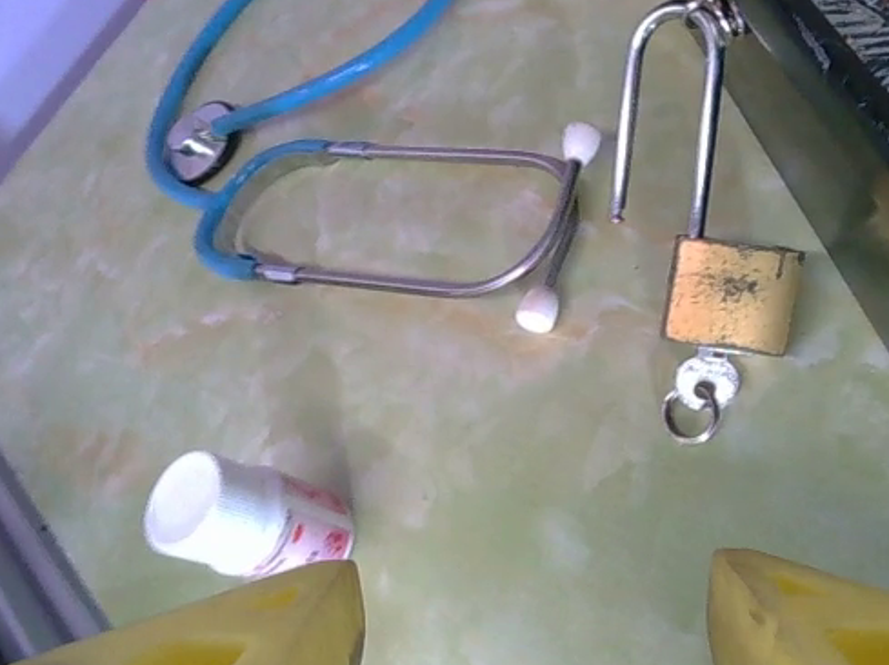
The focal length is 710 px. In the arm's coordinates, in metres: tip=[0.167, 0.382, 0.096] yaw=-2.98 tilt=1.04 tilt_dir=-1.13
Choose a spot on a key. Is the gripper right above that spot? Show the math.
Key: pixel (699, 391)
Going straight down, the gripper lands at: (697, 646)
Gap right in the image ≈ 0.010 m
Gap up in the image ≈ 0.058 m
Image right, in the arm's axes = (cos(yaw), sin(yaw)) = (cos(-2.98), sin(-2.98)) = (-0.987, -0.161)
Image up, in the arm's axes = (-sin(yaw), cos(yaw)) = (0.161, -0.987)
Move = gap right * image right + gap up * image up = 0.010 * (-0.987, -0.161) + 0.058 * (0.161, -0.987) = (-0.001, -0.059) m
New position = tip + move = (0.167, 0.382) + (-0.001, -0.059) = (0.166, 0.323) m
Length of the move = sqrt((-0.001)^2 + (-0.059)^2) = 0.059 m
Lined up (within 0.02 m)? 0.059 >= 0.02, so no
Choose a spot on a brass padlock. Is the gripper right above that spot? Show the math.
Brass padlock: pixel (735, 295)
Going straight down, the gripper lands at: (697, 646)
Gap right in the image ≈ 0.026 m
Gap up in the image ≈ 0.072 m
Image right, in the arm's axes = (cos(yaw), sin(yaw)) = (cos(-2.98), sin(-2.98)) = (-0.987, -0.161)
Image up, in the arm's axes = (-sin(yaw), cos(yaw)) = (0.161, -0.987)
Move = gap right * image right + gap up * image up = 0.026 * (-0.987, -0.161) + 0.072 * (0.161, -0.987) = (-0.014, -0.075) m
New position = tip + move = (0.167, 0.382) + (-0.014, -0.075) = (0.153, 0.307) m
Length of the move = sqrt((-0.014)^2 + (-0.075)^2) = 0.076 m
Lined up (within 0.02 m)? 0.076 >= 0.02, so no
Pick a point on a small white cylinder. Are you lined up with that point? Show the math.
Small white cylinder: pixel (235, 515)
Going straight down, the gripper lands at: (697, 646)
Gap right in the image ≈ -0.097 m
Gap up in the image ≈ 0.031 m
Image right, in the arm's axes = (cos(yaw), sin(yaw)) = (cos(-2.98), sin(-2.98)) = (-0.987, -0.161)
Image up, in the arm's axes = (-sin(yaw), cos(yaw)) = (0.161, -0.987)
Move = gap right * image right + gap up * image up = -0.097 * (-0.987, -0.161) + 0.031 * (0.161, -0.987) = (0.101, -0.015) m
New position = tip + move = (0.167, 0.382) + (0.101, -0.015) = (0.268, 0.367) m
Length of the move = sqrt(0.101^2 + (-0.015)^2) = 0.102 m
Lined up (within 0.02 m)? 0.102 >= 0.02, so no
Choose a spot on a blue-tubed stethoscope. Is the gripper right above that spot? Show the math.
Blue-tubed stethoscope: pixel (297, 146)
Going straight down, the gripper lands at: (697, 646)
Gap right in the image ≈ -0.137 m
Gap up in the image ≈ 0.199 m
Image right, in the arm's axes = (cos(yaw), sin(yaw)) = (cos(-2.98), sin(-2.98)) = (-0.987, -0.161)
Image up, in the arm's axes = (-sin(yaw), cos(yaw)) = (0.161, -0.987)
Move = gap right * image right + gap up * image up = -0.137 * (-0.987, -0.161) + 0.199 * (0.161, -0.987) = (0.167, -0.174) m
New position = tip + move = (0.167, 0.382) + (0.167, -0.174) = (0.334, 0.208) m
Length of the move = sqrt(0.167^2 + (-0.174)^2) = 0.241 m
Lined up (within 0.02 m)? 0.241 >= 0.02, so no
